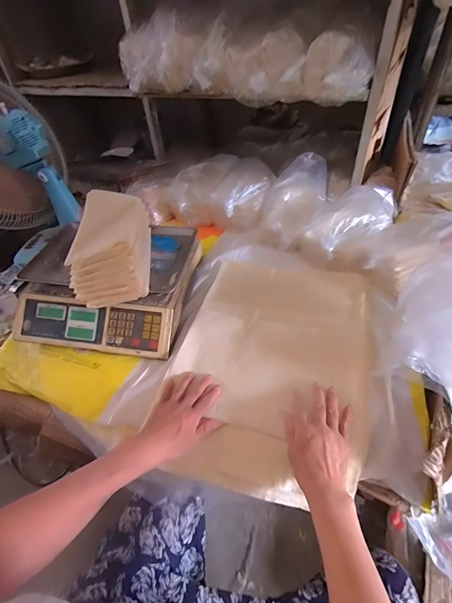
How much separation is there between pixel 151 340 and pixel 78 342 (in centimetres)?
15.0

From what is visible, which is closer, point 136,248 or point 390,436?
point 390,436

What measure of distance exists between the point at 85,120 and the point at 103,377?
122.1 cm

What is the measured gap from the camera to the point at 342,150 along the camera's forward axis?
1.111 meters

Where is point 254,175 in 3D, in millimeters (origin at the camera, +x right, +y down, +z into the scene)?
(82, -358, 860)

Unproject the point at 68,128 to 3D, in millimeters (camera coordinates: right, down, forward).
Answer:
(-664, -731, 1275)

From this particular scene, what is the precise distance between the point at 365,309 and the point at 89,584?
62.6 centimetres

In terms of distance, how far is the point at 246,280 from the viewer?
69.9cm

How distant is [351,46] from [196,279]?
619 millimetres

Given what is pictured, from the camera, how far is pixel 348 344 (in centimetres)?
53.7

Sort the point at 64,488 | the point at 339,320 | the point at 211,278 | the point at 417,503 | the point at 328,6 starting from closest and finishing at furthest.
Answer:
1. the point at 64,488
2. the point at 417,503
3. the point at 339,320
4. the point at 211,278
5. the point at 328,6

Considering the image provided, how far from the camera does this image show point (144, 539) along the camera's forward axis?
45.1 cm

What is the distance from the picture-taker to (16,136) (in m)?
0.713

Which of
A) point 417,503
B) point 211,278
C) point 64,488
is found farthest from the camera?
point 211,278

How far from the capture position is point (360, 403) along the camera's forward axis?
46.4 cm

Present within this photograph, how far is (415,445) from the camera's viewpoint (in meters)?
0.434

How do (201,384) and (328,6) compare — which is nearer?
(201,384)

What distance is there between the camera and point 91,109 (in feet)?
4.046

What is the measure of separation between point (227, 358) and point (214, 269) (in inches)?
10.38

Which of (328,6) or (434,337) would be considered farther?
(328,6)

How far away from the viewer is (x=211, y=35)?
2.500 ft

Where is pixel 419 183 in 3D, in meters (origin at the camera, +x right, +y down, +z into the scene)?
(0.644, -0.394, 1.008)

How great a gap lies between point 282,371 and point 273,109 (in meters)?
1.611
